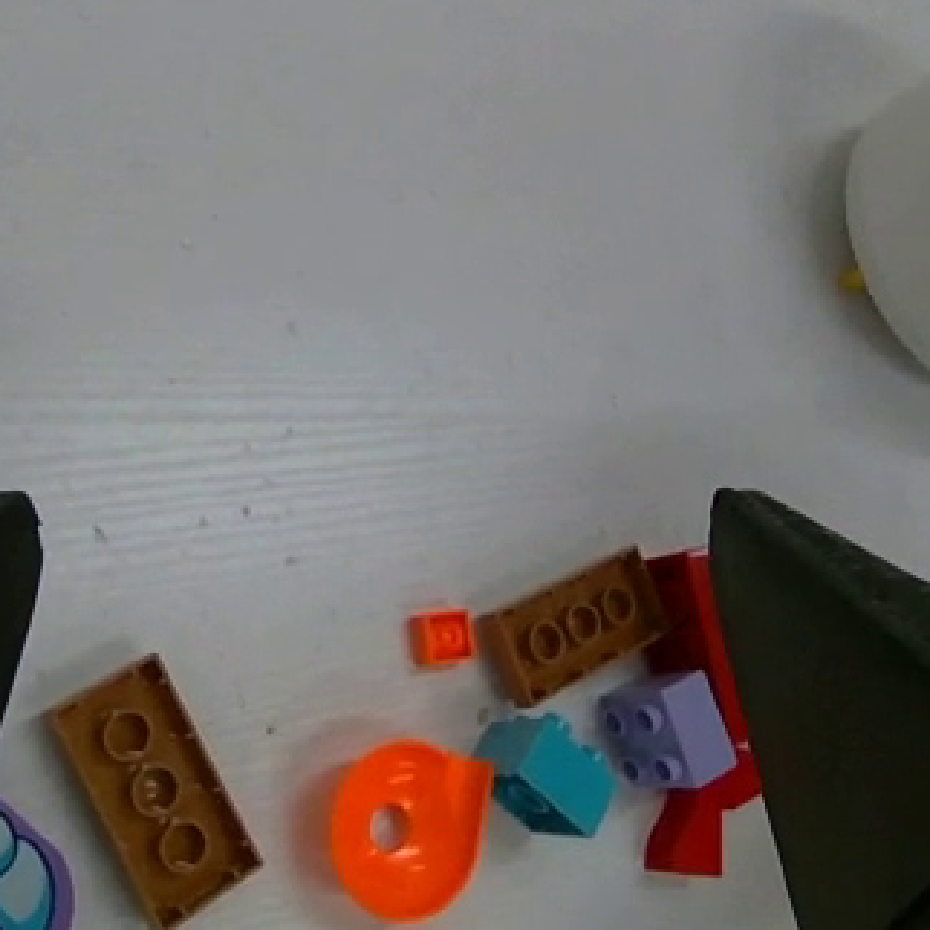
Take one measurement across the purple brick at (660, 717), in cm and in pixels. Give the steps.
True span ≈ 3.4 cm
Edge pixels: (648, 679), (683, 786)
Span in the image = √((683 - 648)² + (786 - 679)²) = 113 px
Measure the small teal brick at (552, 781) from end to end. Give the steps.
True span ≈ 4.3 cm
Edge pixels: (490, 724), (599, 824)
Span in the image = √((599 - 490)² + (824 - 724)²) = 148 px
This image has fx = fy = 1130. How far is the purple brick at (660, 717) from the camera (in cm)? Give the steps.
Distance from the camera = focal length · true span / span in the image = 1130 · 3.4 / 113 = 34.0 cm
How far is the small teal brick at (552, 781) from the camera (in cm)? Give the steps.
Distance from the camera = focal length · true span / span in the image = 1130 · 4.3 / 148 = 32.8 cm
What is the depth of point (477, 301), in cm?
39.7
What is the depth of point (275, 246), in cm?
36.5
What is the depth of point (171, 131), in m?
0.359
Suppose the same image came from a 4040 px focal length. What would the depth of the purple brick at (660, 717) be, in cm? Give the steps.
Distance from the camera = focal length · true span / span in the image = 4040 · 3.4 / 113 = 121.6 cm
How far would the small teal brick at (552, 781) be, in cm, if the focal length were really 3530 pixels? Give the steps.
Distance from the camera = focal length · true span / span in the image = 3530 · 4.3 / 148 = 102.6 cm
